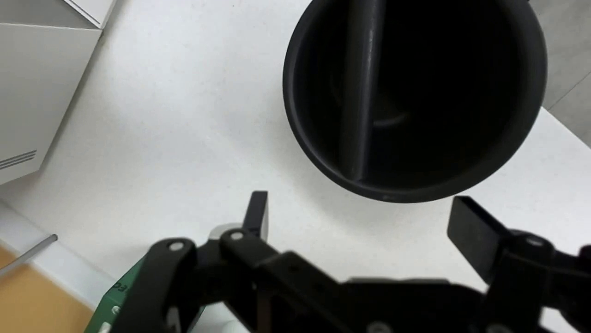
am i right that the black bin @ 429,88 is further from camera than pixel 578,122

no

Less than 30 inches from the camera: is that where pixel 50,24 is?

yes

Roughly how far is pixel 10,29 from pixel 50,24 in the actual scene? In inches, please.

1.8 inches

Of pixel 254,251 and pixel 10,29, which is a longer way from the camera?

pixel 10,29

